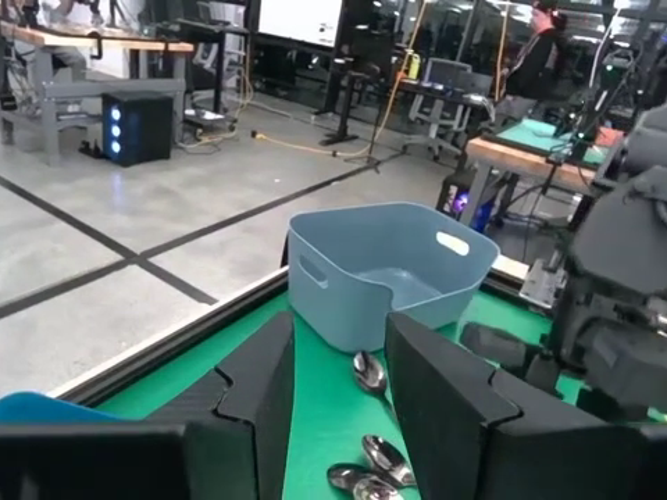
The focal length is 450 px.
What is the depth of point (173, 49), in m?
3.33
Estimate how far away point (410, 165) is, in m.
4.28
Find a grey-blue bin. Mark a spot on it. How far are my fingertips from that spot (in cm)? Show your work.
Where the fingertips would meet: at (341, 333), depth ~ 11.0 cm
Grey-blue bin: at (375, 264), depth ~ 72.2 cm
Ahead = object depth - fingertip depth = 72.2 - 11.0 = 61.2 cm
Right of the fingertips ~ 11.2 cm
Down from the fingertips ~ -0.3 cm
Straight-line distance = sqrt(ahead**2 + right**2 + down**2) = sqrt(61.2**2 + 11.2**2 + (-0.3)**2) = 62.2 cm
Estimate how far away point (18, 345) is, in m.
1.57
